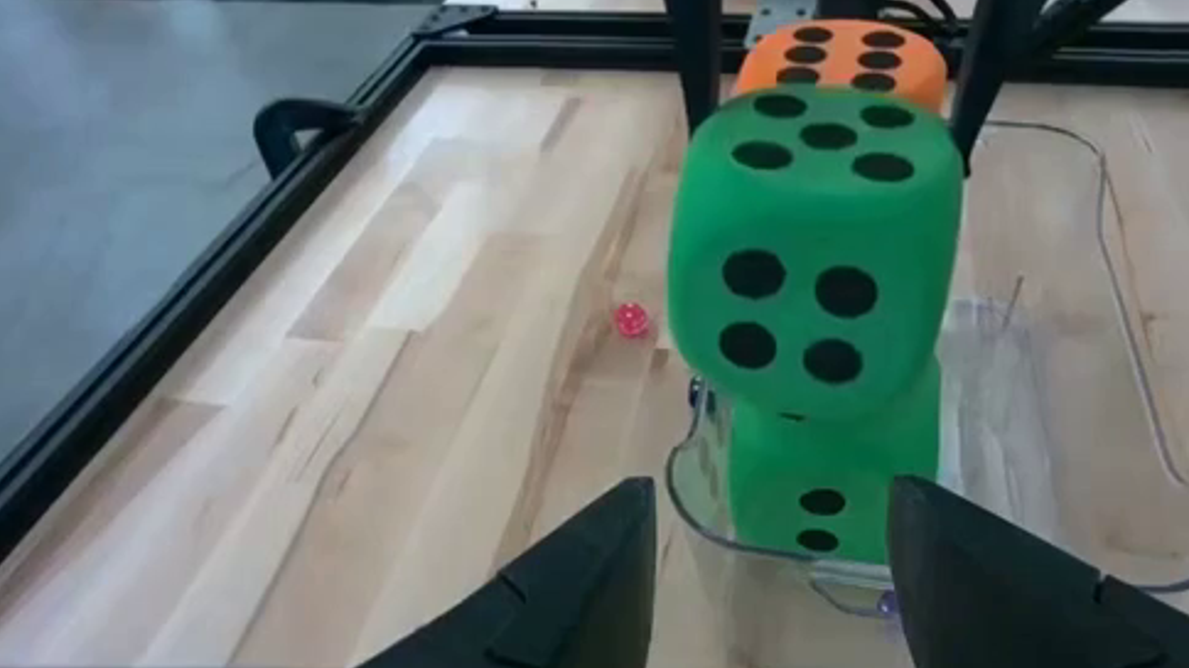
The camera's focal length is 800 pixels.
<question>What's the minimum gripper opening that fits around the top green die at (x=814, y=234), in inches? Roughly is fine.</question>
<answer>Looks like 3 inches.</answer>
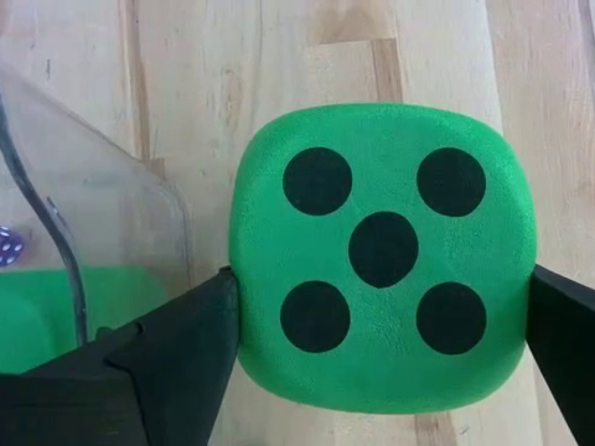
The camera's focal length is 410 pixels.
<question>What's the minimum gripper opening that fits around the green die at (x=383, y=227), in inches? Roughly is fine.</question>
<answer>Looks like 3 inches.</answer>
